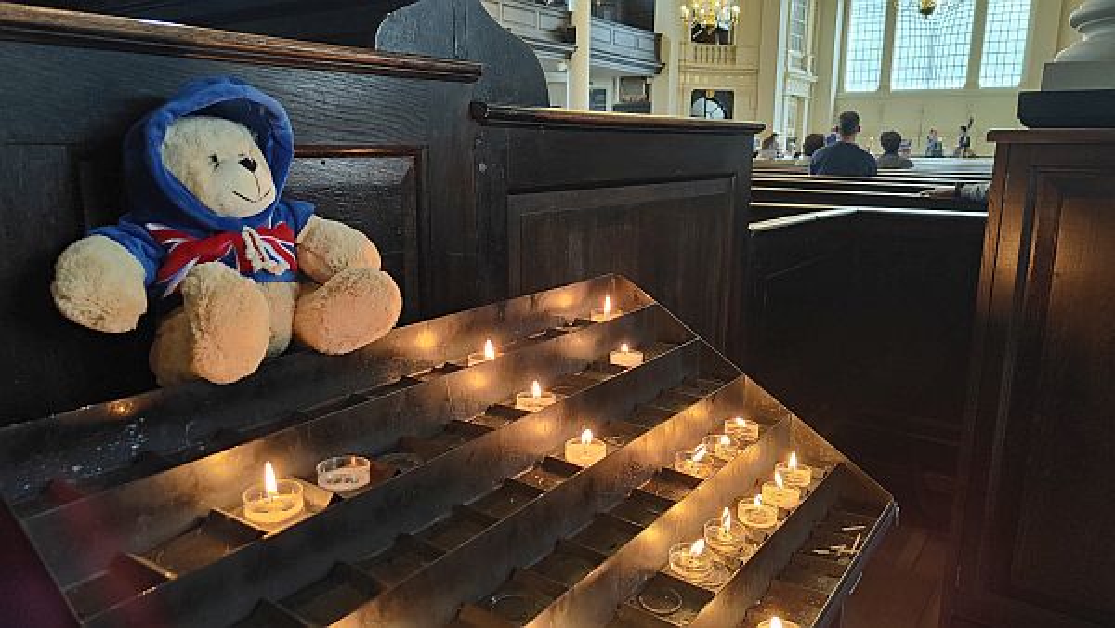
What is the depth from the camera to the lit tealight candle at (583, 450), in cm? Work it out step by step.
Opposite edges: (566, 461), (601, 439)
True size across the line of sight ≈ 5.4 cm
Apparent size = √((601 - 566)² + (461 - 439)²) = 41 px
Focal length ≈ 790 px
Distance = focal length · true size / apparent size = 790 · 5.4 / 41 = 104.0 cm
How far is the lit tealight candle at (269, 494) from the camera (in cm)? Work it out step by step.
Opposite edges: (291, 478), (257, 525)
True size across the line of sight ≈ 5.7 cm
Apparent size = √((291 - 257)² + (525 - 478)²) = 58 px
Distance = focal length · true size / apparent size = 790 · 5.7 / 58 = 77.6 cm
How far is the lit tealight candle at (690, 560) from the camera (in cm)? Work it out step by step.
Opposite edges: (667, 560), (713, 560)
True size across the line of sight ≈ 5.5 cm
Apparent size = 713 - 667 = 46 px
Distance = focal length · true size / apparent size = 790 · 5.5 / 46 = 94.5 cm
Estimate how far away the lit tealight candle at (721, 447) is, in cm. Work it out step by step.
Opposite edges: (706, 447), (739, 447)
True size across the line of sight ≈ 4.9 cm
Apparent size = 739 - 706 = 33 px
Distance = focal length · true size / apparent size = 790 · 4.9 / 33 = 117.3 cm
